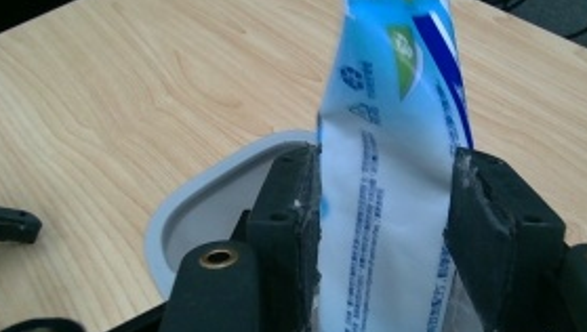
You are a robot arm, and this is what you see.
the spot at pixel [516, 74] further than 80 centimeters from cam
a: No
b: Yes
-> a
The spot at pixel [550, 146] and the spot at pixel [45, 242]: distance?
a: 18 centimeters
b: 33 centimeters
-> b
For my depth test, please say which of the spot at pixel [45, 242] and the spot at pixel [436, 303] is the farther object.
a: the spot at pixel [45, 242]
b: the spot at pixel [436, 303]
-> a
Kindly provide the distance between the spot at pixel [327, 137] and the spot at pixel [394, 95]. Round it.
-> 2 centimeters
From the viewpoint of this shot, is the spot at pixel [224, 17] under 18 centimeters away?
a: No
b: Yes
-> a
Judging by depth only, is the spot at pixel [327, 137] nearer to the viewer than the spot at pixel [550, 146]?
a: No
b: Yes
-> b
